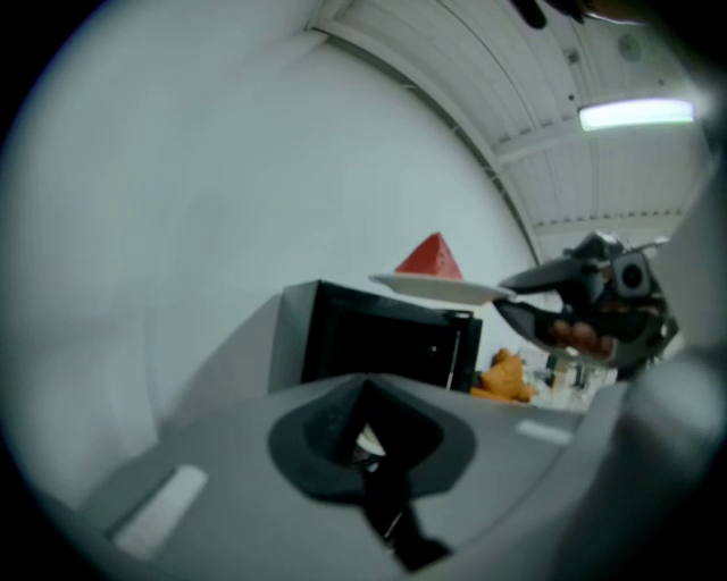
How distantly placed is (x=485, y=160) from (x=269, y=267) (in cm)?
233.9

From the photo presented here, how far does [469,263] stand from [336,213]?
101.0 cm

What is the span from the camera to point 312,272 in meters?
0.560

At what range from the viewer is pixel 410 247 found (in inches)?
31.38

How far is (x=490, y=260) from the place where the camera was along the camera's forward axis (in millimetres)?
1347

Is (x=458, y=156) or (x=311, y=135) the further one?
(x=458, y=156)

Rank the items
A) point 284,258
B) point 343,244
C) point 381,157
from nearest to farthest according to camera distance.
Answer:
point 284,258, point 343,244, point 381,157

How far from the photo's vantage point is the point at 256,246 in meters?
0.466

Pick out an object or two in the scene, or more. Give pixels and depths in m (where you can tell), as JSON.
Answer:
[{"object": "plate", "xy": [437, 288]}, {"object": "fridge", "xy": [375, 340], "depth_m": 0.537}]

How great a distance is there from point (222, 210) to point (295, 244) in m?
0.256

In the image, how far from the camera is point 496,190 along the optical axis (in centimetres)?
165.9

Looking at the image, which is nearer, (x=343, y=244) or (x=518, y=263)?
(x=343, y=244)

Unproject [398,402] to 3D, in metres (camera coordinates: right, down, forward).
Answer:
(0.015, 0.053, 0.071)

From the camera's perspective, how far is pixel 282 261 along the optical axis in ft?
1.669

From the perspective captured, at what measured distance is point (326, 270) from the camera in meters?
0.584

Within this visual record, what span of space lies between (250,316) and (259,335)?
0.066 metres

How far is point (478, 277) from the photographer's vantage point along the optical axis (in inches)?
47.40

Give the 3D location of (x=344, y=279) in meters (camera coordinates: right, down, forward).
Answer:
(-0.075, -0.038, 0.619)
